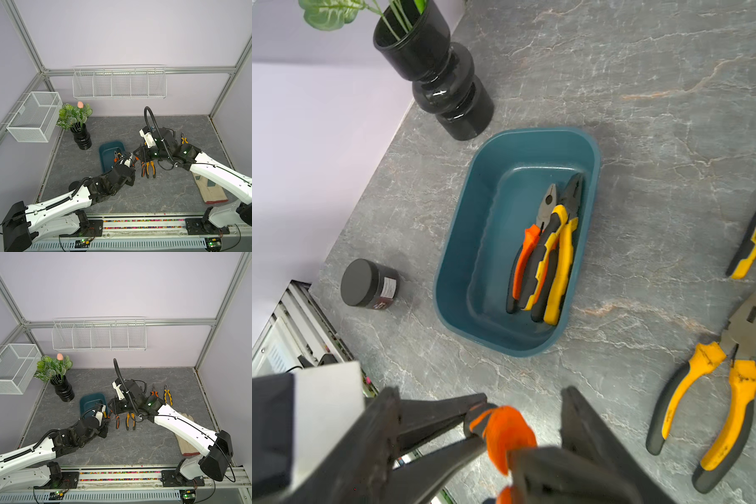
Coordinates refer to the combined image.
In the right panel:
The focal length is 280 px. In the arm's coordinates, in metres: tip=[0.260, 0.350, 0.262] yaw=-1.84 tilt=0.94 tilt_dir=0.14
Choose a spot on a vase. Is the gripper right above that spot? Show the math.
Vase: pixel (445, 87)
Spot straight below the gripper: (589, 379)
Offset right in the picture ≈ -0.129 m
Offset up in the picture ≈ 0.347 m
Picture right, in the arm's axes = (cos(yaw), sin(yaw)) = (cos(-1.84), sin(-1.84)) = (-0.266, -0.964)
Picture up, in the arm's axes = (-sin(yaw), cos(yaw)) = (0.964, -0.266)
Move = offset right × picture right + offset up × picture up = -0.129 × (-0.266, -0.964) + 0.347 × (0.964, -0.266) = (0.369, 0.032) m
New position = tip + move = (0.260, 0.350) + (0.369, 0.032) = (0.629, 0.382) m
Length of the move = √(0.369² + 0.032²) = 0.370 m
Lined up (within 0.02 m)? 0.370 ≥ 0.02, so no
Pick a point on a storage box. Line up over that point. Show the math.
Storage box: pixel (454, 269)
Spot straight below the gripper: (589, 379)
Offset right in the picture ≈ -0.140 m
Offset up in the picture ≈ 0.117 m
Picture right, in the arm's axes = (cos(yaw), sin(yaw)) = (cos(-1.84), sin(-1.84)) = (-0.266, -0.964)
Picture up, in the arm's axes = (-sin(yaw), cos(yaw)) = (0.964, -0.266)
Move = offset right × picture right + offset up × picture up = -0.140 × (-0.266, -0.964) + 0.117 × (0.964, -0.266) = (0.150, 0.104) m
New position = tip + move = (0.260, 0.350) + (0.150, 0.104) = (0.410, 0.454) m
Length of the move = √(0.150² + 0.104²) = 0.183 m
Already lined up (within 0.02 m)? 0.183 ≥ 0.02, so no
